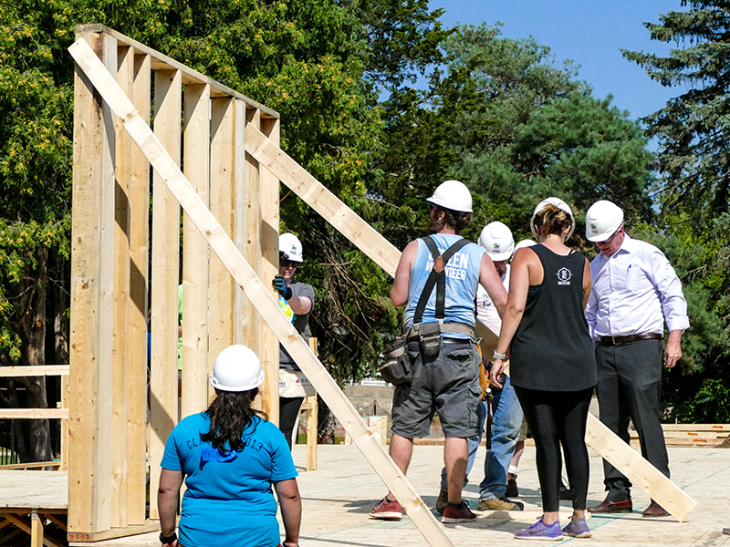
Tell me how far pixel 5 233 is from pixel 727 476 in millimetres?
12758

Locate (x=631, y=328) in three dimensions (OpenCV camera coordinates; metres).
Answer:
(1.65, 0.34, 6.42)

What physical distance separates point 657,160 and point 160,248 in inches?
1038

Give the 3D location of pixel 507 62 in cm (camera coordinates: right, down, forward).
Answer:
(591, -874, 4290)

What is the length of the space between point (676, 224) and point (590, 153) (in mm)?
3707

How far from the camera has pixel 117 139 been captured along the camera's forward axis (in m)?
5.60

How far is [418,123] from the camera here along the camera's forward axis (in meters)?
30.6

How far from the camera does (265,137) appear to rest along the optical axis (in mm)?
6885

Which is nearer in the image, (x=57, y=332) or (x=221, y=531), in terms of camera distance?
(x=221, y=531)

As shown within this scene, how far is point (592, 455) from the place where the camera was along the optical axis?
488 inches

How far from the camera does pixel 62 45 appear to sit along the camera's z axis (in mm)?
18935

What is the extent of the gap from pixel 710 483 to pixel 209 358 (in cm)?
444

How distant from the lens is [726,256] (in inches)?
1082

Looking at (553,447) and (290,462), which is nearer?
(290,462)

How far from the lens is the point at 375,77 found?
30.9 m

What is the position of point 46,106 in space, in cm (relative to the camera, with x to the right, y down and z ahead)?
(-547, -287, 1793)

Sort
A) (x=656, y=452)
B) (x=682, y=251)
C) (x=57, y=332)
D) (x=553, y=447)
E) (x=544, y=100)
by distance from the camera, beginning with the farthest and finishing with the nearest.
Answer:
(x=544, y=100) → (x=682, y=251) → (x=57, y=332) → (x=656, y=452) → (x=553, y=447)

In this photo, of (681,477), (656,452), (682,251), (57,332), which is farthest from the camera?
(682,251)

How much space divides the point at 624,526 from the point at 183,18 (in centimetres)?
1621

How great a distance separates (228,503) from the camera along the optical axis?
3.65 m

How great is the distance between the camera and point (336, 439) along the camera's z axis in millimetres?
28473

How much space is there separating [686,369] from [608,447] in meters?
24.6

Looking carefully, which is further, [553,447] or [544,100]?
[544,100]
